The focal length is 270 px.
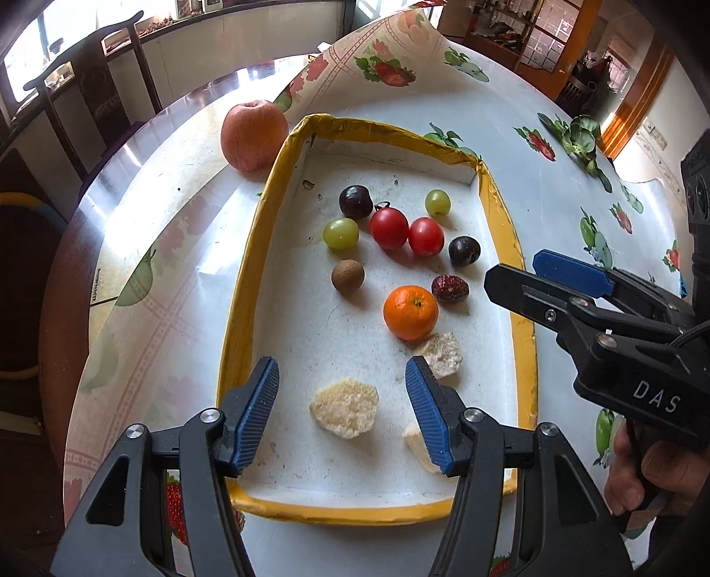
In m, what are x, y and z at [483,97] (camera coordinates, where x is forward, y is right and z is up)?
(0.302, 0.220, 0.300)

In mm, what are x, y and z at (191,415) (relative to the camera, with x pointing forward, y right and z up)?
(146, -99, -82)

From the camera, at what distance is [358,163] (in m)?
0.242

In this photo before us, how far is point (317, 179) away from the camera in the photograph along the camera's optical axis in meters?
0.229

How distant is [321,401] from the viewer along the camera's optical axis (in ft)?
0.420

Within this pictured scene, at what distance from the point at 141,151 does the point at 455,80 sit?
500 millimetres

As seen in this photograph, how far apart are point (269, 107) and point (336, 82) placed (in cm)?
14.1

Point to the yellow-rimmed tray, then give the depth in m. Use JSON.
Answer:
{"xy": [249, 275], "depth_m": 0.145}

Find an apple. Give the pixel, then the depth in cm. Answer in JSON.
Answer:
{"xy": [254, 135], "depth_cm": 19.9}

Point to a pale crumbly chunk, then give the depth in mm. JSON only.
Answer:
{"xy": [344, 408], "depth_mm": 126}

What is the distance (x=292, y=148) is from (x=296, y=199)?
0.045 meters

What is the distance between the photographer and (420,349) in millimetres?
166

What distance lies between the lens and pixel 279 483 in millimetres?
130

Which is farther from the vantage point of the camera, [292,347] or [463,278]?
[463,278]

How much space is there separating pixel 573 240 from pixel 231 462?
39.7 centimetres

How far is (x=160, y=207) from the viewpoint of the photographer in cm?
25.0

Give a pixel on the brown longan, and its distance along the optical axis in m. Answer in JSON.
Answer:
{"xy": [347, 275], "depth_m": 0.175}

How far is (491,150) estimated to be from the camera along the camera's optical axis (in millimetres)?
275

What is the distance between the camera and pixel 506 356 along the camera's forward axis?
17.8cm

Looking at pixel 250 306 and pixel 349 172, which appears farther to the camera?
pixel 349 172

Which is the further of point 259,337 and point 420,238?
point 420,238
